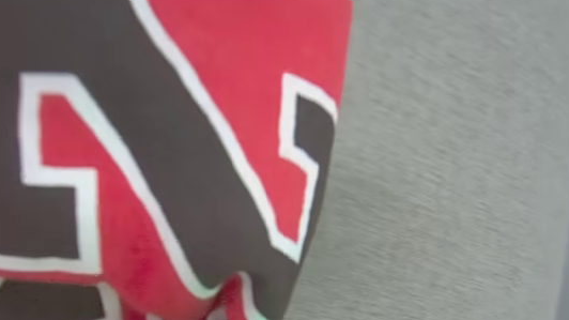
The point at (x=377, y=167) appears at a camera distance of 20.2 cm.
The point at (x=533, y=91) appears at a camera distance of 26.3 cm.
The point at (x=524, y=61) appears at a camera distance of 26.3 cm.
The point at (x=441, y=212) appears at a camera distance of 21.6 cm.
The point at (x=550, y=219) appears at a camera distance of 25.4 cm.
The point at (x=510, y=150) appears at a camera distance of 24.7 cm.
